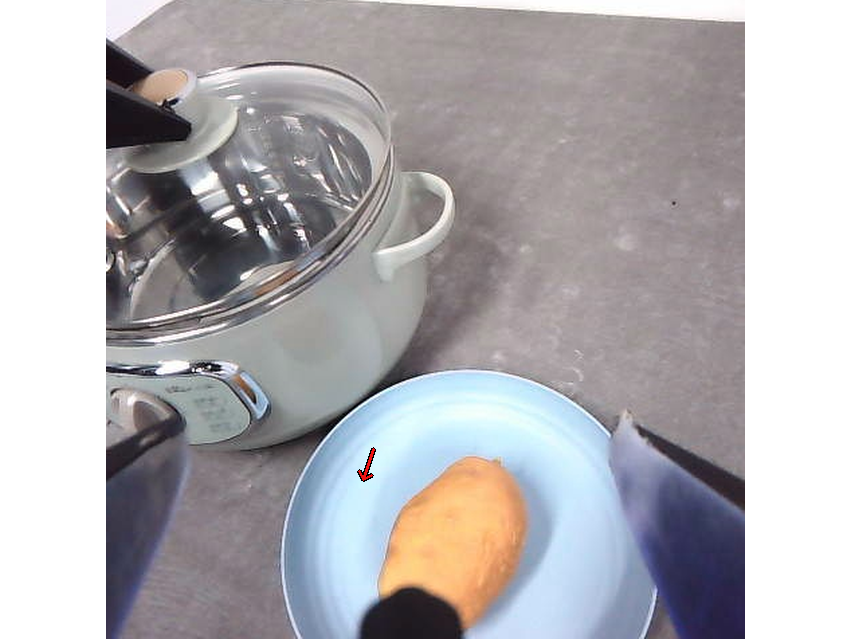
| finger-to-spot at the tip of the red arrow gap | 0.255 m |
